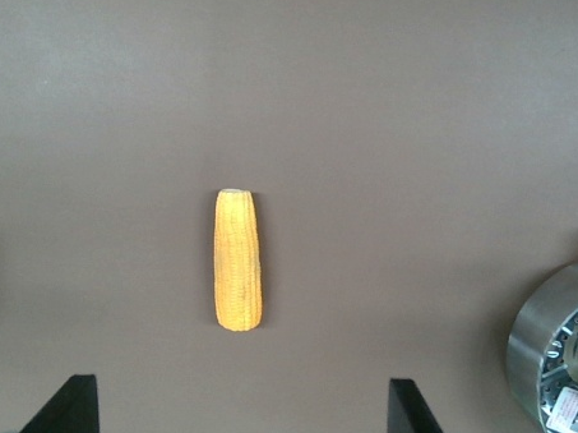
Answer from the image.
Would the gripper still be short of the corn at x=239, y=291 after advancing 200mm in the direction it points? yep
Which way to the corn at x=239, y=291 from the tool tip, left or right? left
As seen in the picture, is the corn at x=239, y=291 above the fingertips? yep
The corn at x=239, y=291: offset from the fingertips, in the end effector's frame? left: 29mm, down: 68mm, forward: 355mm
